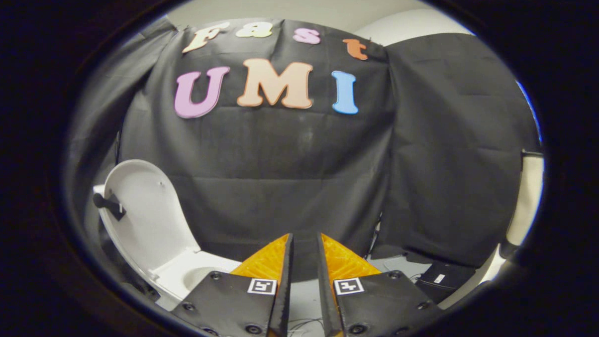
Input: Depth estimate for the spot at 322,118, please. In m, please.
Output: Roughly 0.745 m
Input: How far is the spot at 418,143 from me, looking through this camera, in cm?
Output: Roughly 73.1 cm
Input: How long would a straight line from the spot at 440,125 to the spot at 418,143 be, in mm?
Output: Roughly 187 mm
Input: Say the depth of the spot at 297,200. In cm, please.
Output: Roughly 77.9 cm
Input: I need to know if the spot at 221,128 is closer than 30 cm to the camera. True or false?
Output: False
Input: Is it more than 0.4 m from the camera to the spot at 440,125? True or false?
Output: True
